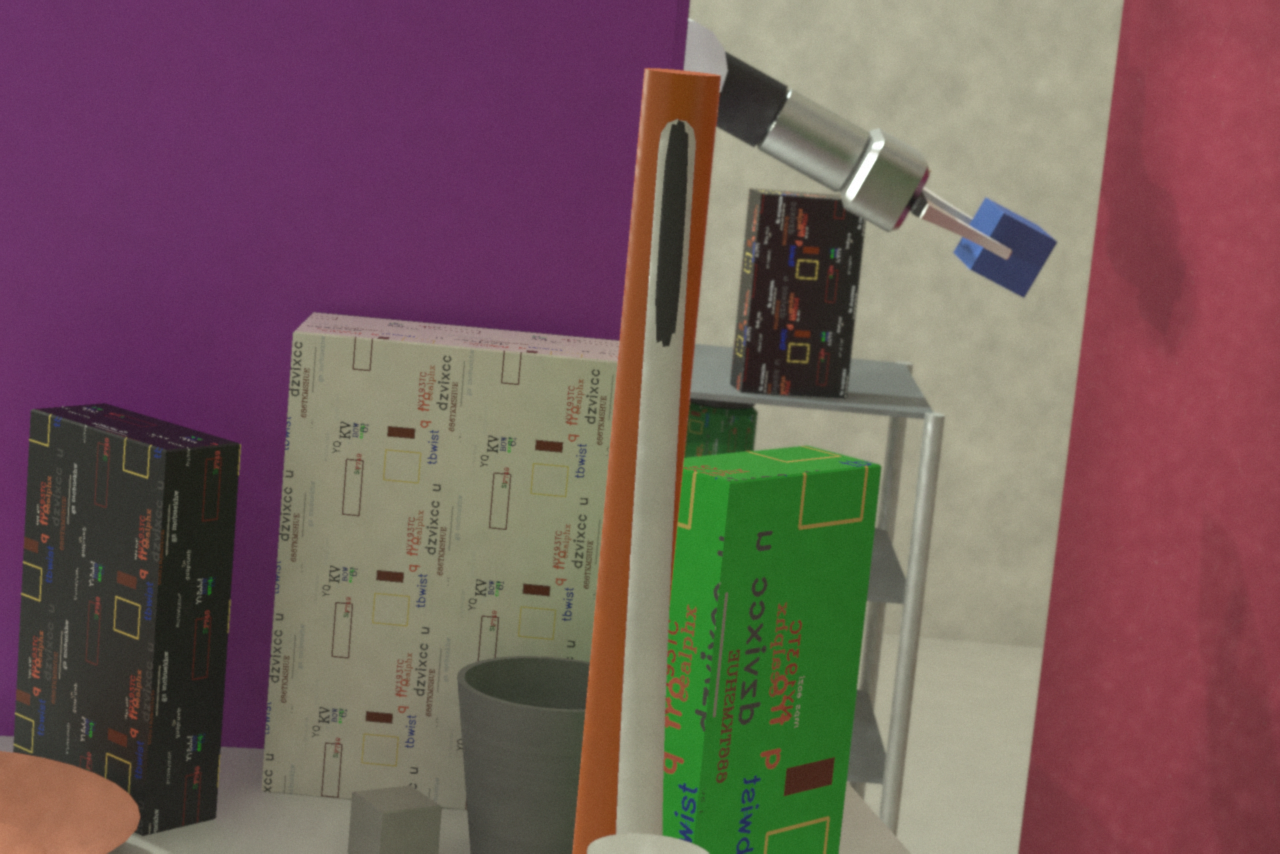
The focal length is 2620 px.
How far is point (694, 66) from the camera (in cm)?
166.7
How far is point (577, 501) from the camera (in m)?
1.11
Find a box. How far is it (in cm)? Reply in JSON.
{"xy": [426, 538], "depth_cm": 111.2}
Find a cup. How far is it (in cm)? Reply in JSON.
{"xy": [522, 752], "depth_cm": 103.5}
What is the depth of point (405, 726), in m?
1.13
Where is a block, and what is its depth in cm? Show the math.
Position in the image: (394, 822)
Edges: (350, 819), (440, 819)
Size in pixels = 440 - 350 = 90 px
Actual size ≈ 3.7 cm
Depth = focal length * actual size / size in pixels = 2620 * 3.7 / 90 = 107.7 cm
